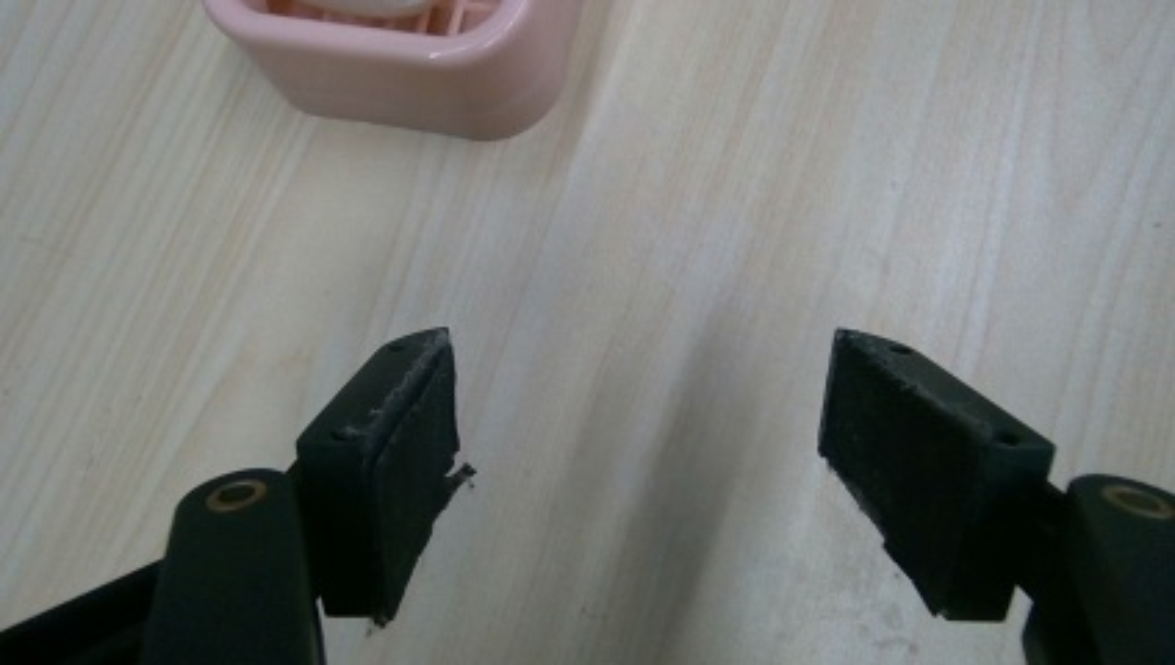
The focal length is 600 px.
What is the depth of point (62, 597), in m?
0.156
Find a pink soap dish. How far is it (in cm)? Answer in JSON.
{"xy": [455, 70], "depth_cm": 13.5}
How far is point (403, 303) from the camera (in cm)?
15.8
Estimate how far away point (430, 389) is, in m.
0.084
